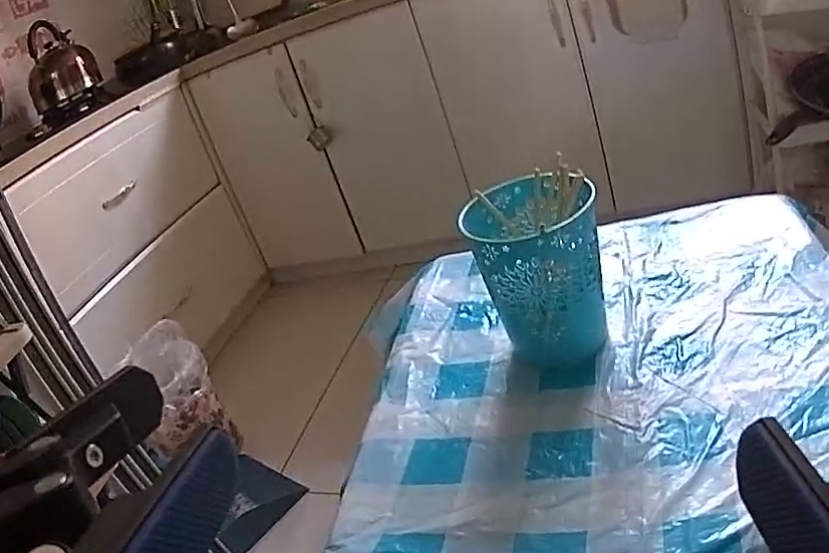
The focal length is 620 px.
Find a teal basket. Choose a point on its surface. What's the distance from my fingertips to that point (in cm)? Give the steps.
Where the fingertips would meet: at (493, 430), depth ≈ 12.9 cm
Teal basket: at (546, 289), depth ≈ 55.3 cm
Forward = object depth − fingertip depth = 55.3 − 12.9 = 42.4 cm
Right of the fingertips ≈ 5.1 cm
Down from the fingertips ≈ -1.0 cm
Distance = √(forward² + right² + down²) = √(42.4² + 5.1² + (-1.0)²) = 42.7 cm
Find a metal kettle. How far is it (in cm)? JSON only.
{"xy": [66, 72], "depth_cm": 141.9}
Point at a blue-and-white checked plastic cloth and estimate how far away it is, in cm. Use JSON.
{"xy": [518, 503], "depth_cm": 46.8}
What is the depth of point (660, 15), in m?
1.218
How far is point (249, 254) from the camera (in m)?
1.845
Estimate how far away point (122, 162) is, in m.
1.363
